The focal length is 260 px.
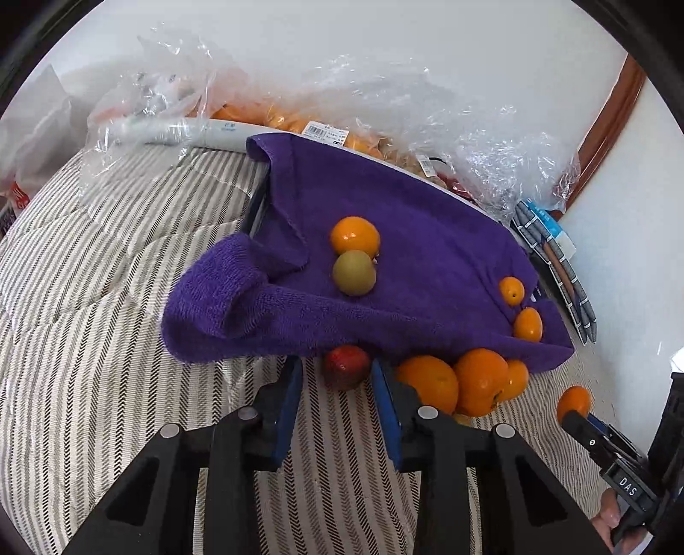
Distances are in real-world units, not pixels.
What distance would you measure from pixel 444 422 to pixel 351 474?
0.062 meters

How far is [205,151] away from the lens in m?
0.229

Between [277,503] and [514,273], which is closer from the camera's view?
[277,503]

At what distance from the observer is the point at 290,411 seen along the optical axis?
8.7cm

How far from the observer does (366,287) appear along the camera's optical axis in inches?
6.15

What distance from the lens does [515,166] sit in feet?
0.997

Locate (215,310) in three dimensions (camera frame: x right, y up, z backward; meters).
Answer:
(-0.049, -0.006, -0.098)

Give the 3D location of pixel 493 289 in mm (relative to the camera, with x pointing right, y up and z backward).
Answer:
(160, 6, -237)

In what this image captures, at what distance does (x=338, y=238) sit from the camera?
0.169 metres

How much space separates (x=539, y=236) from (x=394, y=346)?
1.329 ft

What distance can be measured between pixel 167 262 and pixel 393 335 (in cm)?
13.8

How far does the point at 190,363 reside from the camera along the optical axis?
10.8cm

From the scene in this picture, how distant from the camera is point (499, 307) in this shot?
22.8 cm

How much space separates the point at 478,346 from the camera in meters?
0.139

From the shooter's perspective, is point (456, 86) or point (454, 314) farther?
point (456, 86)

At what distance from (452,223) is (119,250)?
1.094 ft

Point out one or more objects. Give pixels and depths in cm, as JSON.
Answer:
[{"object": "red fruit", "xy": [346, 366], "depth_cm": 11.8}, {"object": "purple towel", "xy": [384, 265], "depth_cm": 19.9}]

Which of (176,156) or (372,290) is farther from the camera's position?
(176,156)
